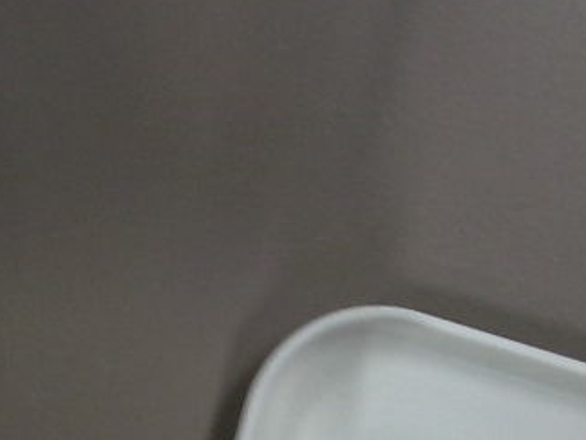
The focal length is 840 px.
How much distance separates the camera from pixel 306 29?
0.734 feet

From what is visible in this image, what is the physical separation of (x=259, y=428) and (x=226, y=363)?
0.80 inches

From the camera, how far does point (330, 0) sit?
224 mm

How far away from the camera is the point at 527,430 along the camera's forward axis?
22.3cm

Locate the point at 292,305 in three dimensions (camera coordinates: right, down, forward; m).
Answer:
(0.000, 0.022, 0.222)

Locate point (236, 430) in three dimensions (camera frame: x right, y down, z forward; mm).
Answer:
(-15, 56, 220)

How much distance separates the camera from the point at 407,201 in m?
0.224

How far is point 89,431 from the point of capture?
21.8 centimetres

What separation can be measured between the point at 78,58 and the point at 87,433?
0.324 ft

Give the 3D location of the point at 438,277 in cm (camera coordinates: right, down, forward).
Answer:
(3.8, 1.5, 22.4)

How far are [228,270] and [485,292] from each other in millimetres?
68

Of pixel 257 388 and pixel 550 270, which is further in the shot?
pixel 550 270

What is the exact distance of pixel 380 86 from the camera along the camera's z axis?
8.85 inches

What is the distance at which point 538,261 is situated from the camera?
22.6cm

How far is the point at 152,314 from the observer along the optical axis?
0.220 meters

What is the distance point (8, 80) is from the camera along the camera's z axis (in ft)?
0.719

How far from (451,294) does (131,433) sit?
93 millimetres

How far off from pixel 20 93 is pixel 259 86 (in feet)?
0.204

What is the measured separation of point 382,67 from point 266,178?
0.041 m
